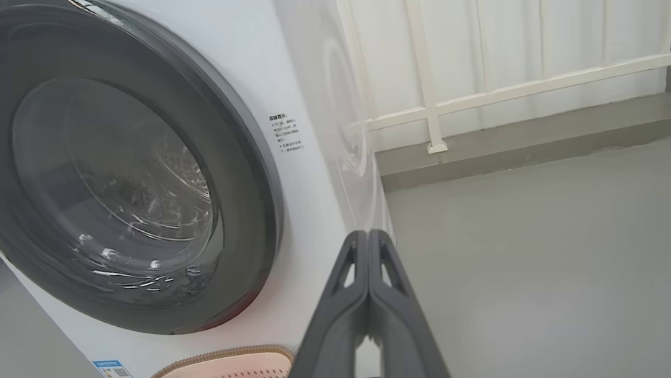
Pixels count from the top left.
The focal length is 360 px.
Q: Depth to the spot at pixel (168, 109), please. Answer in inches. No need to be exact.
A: I'd estimate 16 in.
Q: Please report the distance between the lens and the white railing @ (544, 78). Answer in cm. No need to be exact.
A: Maybe 122 cm.
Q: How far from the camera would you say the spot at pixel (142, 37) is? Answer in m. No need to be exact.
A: It's roughly 0.38 m from the lens.
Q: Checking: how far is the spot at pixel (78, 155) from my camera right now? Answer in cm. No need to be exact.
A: 57 cm or so.
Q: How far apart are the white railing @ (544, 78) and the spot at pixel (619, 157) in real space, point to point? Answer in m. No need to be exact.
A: Around 0.36 m.
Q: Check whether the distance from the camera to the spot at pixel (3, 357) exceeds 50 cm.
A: Yes.
